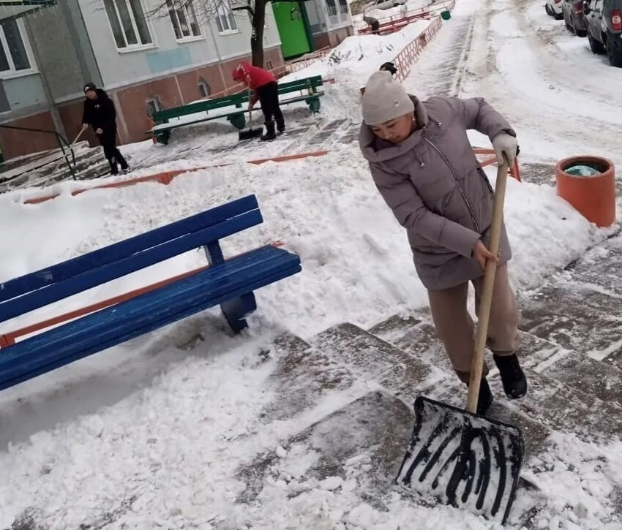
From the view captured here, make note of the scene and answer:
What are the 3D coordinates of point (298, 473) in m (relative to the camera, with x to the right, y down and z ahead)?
(-0.06, 0.99, 2.88)

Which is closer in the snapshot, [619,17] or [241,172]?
[241,172]

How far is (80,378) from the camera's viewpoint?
4.05 m

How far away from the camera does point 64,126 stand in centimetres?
1576

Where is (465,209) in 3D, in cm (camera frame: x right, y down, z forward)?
(69, -25, 270)

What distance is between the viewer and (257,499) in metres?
2.78

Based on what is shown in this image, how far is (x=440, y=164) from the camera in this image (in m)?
2.62

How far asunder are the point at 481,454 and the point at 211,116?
11.8m

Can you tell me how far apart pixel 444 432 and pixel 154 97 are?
15.8 metres

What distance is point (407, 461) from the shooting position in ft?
8.87

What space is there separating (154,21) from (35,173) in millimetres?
6439

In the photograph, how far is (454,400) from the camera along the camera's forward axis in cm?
316

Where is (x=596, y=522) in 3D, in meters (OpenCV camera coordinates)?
(1.08, 0.97, 2.29)

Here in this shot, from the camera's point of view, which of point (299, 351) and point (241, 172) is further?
point (241, 172)

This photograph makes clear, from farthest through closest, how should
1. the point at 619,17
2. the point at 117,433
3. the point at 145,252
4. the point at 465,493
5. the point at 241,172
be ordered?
the point at 619,17
the point at 241,172
the point at 145,252
the point at 117,433
the point at 465,493

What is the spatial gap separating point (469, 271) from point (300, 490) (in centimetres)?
126

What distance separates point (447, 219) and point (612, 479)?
4.09 ft

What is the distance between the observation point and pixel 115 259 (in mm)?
4145

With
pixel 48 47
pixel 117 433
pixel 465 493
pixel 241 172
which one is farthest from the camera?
pixel 48 47

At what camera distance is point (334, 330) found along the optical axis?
4129 millimetres

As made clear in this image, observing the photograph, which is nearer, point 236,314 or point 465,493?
point 465,493

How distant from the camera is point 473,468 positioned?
2.55 metres

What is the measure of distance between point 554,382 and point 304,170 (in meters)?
4.46
